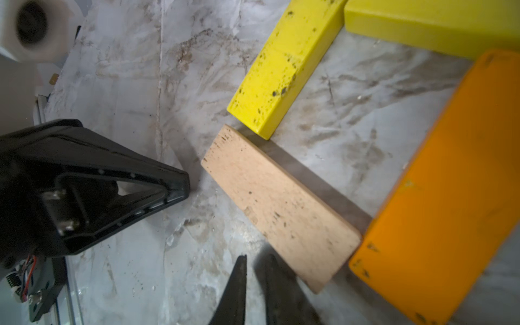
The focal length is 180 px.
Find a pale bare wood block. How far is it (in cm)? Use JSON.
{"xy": [307, 233], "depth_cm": 7.9}
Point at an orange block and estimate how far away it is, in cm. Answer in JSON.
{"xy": [448, 217], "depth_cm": 5.9}
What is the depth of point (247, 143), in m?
0.101
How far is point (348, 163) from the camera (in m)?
0.088
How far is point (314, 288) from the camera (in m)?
0.074
